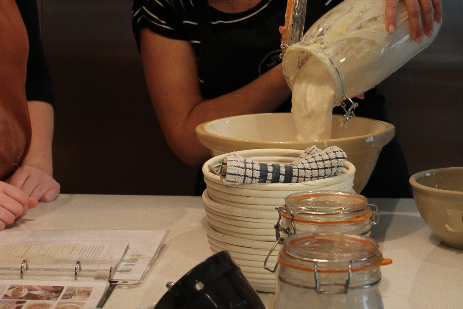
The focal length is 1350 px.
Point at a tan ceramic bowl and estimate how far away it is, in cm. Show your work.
Location: (283, 136)
Edge pixels: (197, 128), (385, 143)
Size in pixels = sqrt((385 - 197)^2 + (143 - 128)^2) = 189 px
True size: about 31.2 cm
Distance from the camera = focal length * true size / size in pixels = 1350 * 31.2 / 189 = 222.9 cm
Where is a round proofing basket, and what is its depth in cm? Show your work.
Location: (269, 188)
Edge pixels: (206, 183), (352, 178)
Size in pixels = sqrt((352 - 206)^2 + (183 - 178)^2) = 146 px
True size: about 20.4 cm
Distance from the camera = focal length * true size / size in pixels = 1350 * 20.4 / 146 = 188.6 cm
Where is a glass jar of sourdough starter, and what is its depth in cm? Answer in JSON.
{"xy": [330, 308], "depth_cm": 145.3}
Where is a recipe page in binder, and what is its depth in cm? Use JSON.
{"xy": [65, 252], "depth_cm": 205.9}
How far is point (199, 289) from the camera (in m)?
1.55
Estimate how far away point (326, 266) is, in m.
1.44
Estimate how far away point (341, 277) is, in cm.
143.9
